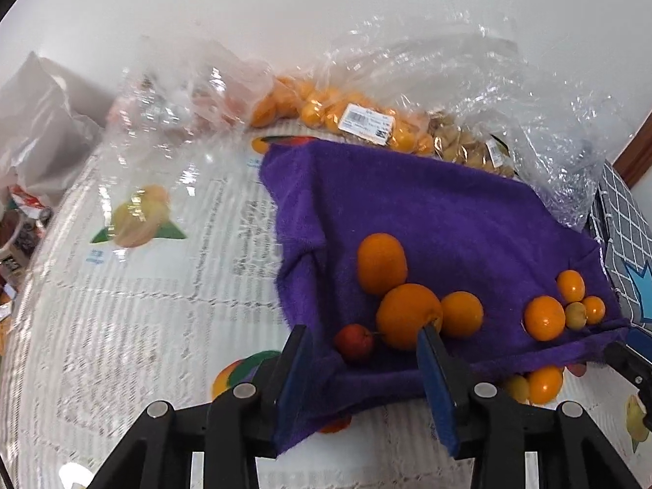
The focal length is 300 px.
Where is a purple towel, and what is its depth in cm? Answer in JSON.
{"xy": [476, 232], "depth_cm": 28.9}
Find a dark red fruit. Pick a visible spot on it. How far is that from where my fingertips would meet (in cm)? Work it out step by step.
Where the fingertips would meet: pixel (363, 335), depth ≈ 13.1 cm
Dark red fruit: pixel (354, 342), depth ≈ 16.7 cm
Forward = object depth - fingertip depth = 16.7 - 13.1 = 3.6 cm
Right of the fingertips ≈ -0.5 cm
Down from the fingertips ≈ 1.4 cm
Distance = √(forward² + right² + down²) = √(3.6² + (-0.5)² + 1.4²) = 3.9 cm
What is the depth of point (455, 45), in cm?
31.5
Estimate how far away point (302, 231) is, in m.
0.188
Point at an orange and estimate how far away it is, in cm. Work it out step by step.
Location: (411, 307)
Edge pixels: (382, 335), (435, 295)
Size in the image = √((435 - 382)² + (335 - 295)²) = 66 px
True size ≈ 4.0 cm
Depth = focal length × true size / size in the image = 300 × 4.0 / 66 = 18.2 cm
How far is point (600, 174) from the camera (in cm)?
30.1
